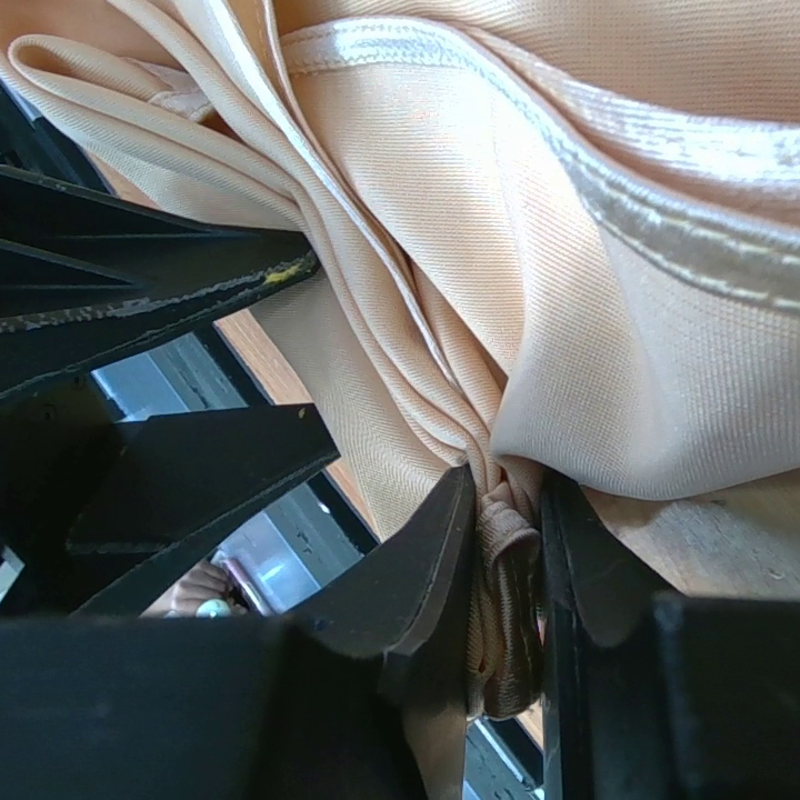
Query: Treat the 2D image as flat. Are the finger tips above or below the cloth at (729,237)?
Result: below
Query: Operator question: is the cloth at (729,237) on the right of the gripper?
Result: yes
